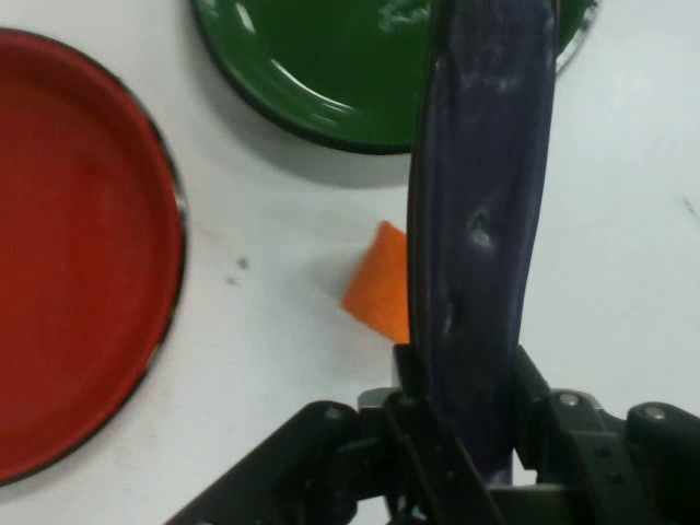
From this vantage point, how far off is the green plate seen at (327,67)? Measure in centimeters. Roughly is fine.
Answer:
About 36 cm
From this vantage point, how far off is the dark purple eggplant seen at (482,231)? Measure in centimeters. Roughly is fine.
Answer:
About 16 cm
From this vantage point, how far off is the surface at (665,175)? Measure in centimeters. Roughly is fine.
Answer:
About 37 cm
